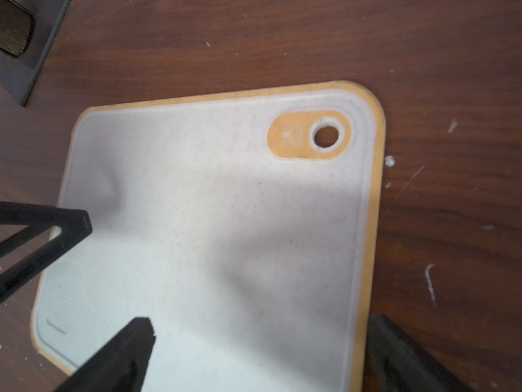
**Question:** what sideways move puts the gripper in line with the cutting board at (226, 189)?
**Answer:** 1.5 cm left

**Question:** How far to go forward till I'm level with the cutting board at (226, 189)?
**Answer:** 5.8 cm

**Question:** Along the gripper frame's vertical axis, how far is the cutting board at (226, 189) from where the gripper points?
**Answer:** 3.1 cm up

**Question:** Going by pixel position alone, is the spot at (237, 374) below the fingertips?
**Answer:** yes

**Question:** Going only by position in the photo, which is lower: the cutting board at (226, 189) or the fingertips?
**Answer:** the fingertips

